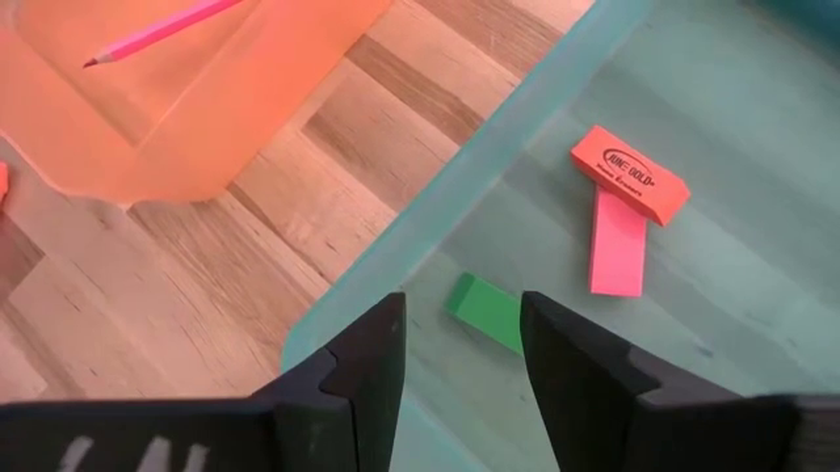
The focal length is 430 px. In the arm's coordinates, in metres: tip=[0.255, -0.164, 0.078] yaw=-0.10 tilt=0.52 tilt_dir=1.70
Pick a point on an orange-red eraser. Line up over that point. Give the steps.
Orange-red eraser: pixel (630, 173)
Spot straight below the gripper: (475, 305)
Offset right in the picture ≈ 0.067 m
Offset up in the picture ≈ 0.056 m
Picture right, in the arm's axes = (cos(yaw), sin(yaw)) = (cos(-0.10), sin(-0.10)) = (0.995, -0.100)
Picture up, in the arm's axes = (-sin(yaw), cos(yaw)) = (0.100, 0.995)
Move = offset right × picture right + offset up × picture up = 0.067 × (0.995, -0.100) + 0.056 × (0.100, 0.995) = (0.072, 0.049) m
Target = tip + move = (0.255, -0.164) + (0.072, 0.049) = (0.327, -0.115) m
Length of the move = √(0.072² + 0.049²) = 0.087 m
Already lined up (within 0.02 m)? 0.087 ≥ 0.02, so no
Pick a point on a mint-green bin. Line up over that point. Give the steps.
Mint-green bin: pixel (433, 224)
Spot straight below the gripper: (475, 305)
Offset right in the picture ≈ -0.019 m
Offset up in the picture ≈ 0.037 m
Picture right, in the arm's axes = (cos(yaw), sin(yaw)) = (cos(-0.10), sin(-0.10)) = (0.995, -0.100)
Picture up, in the arm's axes = (-sin(yaw), cos(yaw)) = (0.100, 0.995)
Move = offset right × picture right + offset up × picture up = -0.019 × (0.995, -0.100) + 0.037 × (0.100, 0.995) = (-0.015, 0.039) m
Target = tip + move = (0.255, -0.164) + (-0.015, 0.039) = (0.240, -0.125) m
Length of the move = √((-0.015)² + 0.039²) = 0.042 m
Already lined up (within 0.02 m)? 0.042 ≥ 0.02, so no
